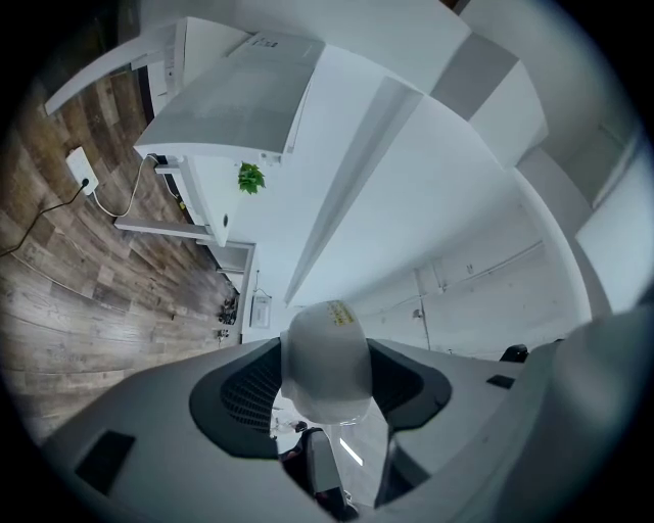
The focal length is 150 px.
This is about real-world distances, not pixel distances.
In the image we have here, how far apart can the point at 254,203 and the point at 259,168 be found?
1.682 feet

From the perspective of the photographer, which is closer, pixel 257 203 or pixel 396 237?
pixel 257 203

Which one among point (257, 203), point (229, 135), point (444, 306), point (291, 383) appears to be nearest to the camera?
point (291, 383)

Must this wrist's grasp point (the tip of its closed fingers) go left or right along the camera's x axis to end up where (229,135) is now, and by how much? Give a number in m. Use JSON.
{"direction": "left", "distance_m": 0.130}

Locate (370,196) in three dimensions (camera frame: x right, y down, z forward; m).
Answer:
(0.297, -0.431, 0.968)

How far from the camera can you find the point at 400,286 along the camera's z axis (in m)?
2.455

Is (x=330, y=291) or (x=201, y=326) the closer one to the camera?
(x=201, y=326)

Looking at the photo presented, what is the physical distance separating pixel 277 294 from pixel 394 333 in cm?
282.8

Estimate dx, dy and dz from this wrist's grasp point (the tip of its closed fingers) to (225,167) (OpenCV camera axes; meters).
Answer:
(-0.396, -0.415, 0.365)

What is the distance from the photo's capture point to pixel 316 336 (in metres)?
0.088

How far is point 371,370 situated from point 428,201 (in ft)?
4.172

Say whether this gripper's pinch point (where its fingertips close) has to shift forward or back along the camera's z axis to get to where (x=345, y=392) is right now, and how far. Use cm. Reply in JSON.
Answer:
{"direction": "back", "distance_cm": 3.6}

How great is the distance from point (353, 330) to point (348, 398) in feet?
0.142

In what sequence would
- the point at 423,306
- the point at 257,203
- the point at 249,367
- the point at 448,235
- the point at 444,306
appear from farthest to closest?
the point at 423,306 > the point at 444,306 > the point at 448,235 > the point at 257,203 > the point at 249,367

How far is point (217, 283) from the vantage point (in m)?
2.261

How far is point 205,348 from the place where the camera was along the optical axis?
181.4 cm

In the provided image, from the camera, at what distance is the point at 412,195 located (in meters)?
0.943

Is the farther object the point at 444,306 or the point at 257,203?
the point at 444,306

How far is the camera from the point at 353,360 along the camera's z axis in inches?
3.22

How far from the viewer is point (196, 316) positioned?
5.283 ft

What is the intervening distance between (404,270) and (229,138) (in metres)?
2.430

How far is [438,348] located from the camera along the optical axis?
5.177 ft

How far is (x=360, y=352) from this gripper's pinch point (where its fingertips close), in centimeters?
2.9

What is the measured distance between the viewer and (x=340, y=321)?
96 millimetres

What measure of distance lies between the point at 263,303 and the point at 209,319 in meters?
1.138

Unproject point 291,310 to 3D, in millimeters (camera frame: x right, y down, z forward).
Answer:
(-1093, 1570, 4675)

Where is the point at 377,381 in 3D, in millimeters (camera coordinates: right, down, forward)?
(30, 72, 75)
